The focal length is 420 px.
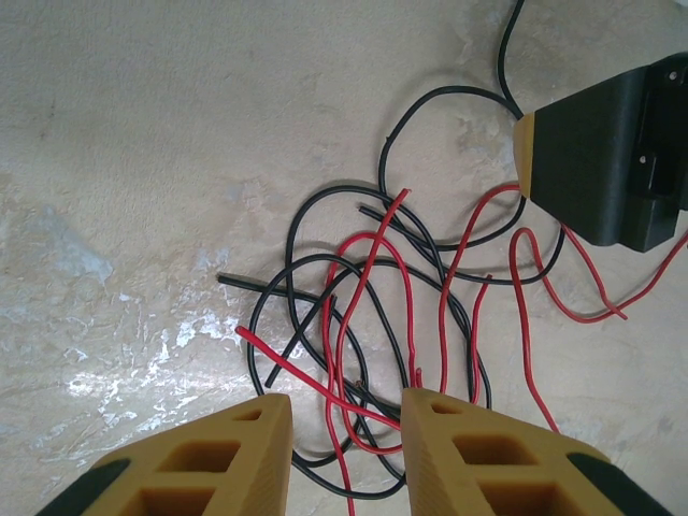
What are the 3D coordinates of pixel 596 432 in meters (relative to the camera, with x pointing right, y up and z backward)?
(0.204, -0.141, -0.329)

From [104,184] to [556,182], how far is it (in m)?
0.18

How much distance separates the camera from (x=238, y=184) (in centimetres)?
18.8

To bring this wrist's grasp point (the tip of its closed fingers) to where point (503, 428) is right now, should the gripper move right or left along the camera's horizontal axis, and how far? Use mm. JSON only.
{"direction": "right", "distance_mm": 27}

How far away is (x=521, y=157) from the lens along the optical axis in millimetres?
173

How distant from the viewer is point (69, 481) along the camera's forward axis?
0.18 metres

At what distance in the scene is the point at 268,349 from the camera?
19.0 centimetres

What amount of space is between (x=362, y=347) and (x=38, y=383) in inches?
5.86

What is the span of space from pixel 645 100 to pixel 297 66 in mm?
134

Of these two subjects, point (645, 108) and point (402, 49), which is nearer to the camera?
point (645, 108)

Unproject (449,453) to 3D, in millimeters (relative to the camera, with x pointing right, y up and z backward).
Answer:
(17, -31, -65)

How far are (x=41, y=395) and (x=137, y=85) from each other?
133mm

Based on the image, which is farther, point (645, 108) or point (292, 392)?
point (292, 392)

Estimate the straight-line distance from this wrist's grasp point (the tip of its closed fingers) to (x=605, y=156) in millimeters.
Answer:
121

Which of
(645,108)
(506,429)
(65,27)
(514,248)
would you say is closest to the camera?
(506,429)

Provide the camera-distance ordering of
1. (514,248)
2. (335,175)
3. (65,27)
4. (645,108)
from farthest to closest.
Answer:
1. (514,248)
2. (335,175)
3. (65,27)
4. (645,108)

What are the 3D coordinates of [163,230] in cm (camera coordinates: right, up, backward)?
(-7.5, 1.1, -17.9)

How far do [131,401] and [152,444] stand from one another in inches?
5.40

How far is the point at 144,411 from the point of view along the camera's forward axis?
190 mm

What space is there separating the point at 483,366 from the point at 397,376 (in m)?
0.06

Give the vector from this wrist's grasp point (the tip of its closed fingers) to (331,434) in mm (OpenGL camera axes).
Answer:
(-5, -63, -133)

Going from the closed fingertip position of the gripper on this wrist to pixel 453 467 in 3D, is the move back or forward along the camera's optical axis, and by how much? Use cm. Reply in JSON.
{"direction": "back", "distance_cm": 3.3}

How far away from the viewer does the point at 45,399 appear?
173 millimetres

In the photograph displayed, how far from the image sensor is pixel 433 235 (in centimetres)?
23.4

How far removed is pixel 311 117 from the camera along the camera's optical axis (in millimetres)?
195

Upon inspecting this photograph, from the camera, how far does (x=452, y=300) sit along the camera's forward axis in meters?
0.24

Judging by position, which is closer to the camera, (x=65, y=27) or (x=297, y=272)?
(x=65, y=27)
